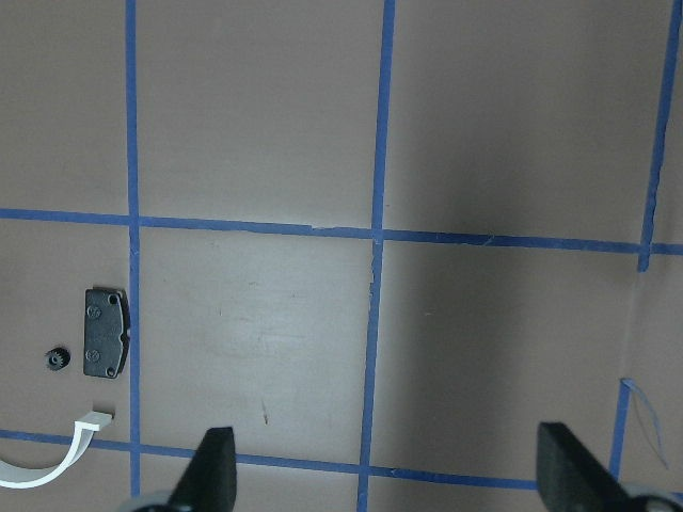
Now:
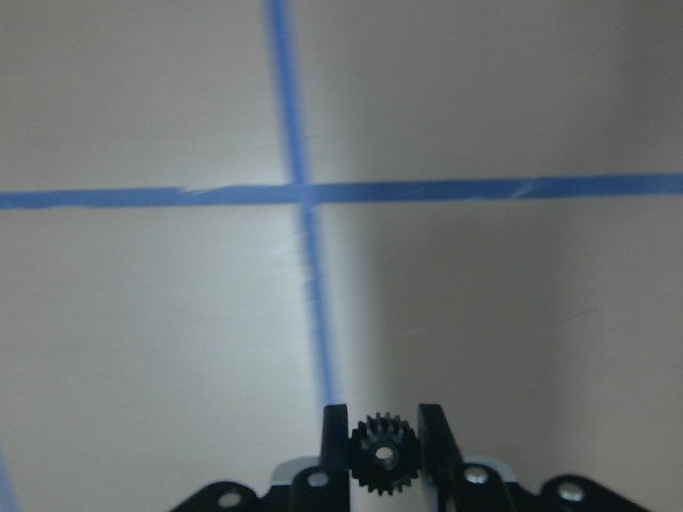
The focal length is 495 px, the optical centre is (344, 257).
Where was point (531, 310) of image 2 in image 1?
[491, 304]
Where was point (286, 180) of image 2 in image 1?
[369, 225]
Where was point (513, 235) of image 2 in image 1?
[484, 263]
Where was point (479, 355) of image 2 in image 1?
[463, 328]
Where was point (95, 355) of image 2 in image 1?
[236, 320]
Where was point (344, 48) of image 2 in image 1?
[407, 165]
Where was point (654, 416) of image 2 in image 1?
[553, 366]
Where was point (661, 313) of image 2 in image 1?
[555, 309]
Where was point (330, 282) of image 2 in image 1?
[385, 283]
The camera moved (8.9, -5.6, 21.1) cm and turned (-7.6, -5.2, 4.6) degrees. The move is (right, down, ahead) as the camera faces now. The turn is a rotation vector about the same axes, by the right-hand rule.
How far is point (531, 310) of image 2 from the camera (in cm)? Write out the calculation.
Same point in image 1: (491, 304)
Lens distortion: small
Without the rotation = (491, 304) rotated by (7.6, 5.2, -4.6) degrees = (542, 225)
Parallax in y = 225 - 310 = -85 px
Pixels from centre = 225 - 257 = -32 px
Depth = (focal length * move down - pixels from centre * move ahead) / parallax = (495 * (-5.6) - (-32) * 21.1) / (-85) = (-2772 - (-675.2)) / (-85) = -2096.8 / (-85) = 24.7 cm
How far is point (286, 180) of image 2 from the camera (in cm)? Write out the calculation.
Same point in image 1: (369, 225)
Lens distortion: small
Without the rotation = (369, 225) rotated by (7.6, 5.2, -4.6) degrees = (410, 154)
Parallax in x = 410 - 286 = 124 px
Pixels from centre = 410 - 344 = 66 px
Depth = (focal length * move right - pixels from centre * move ahead) / parallax = (495 * 8.9 - 66 * 21.1) / 124 = (4405.5 - 1392.6) / 124 = 3012.9 / 124 = 24.3 cm
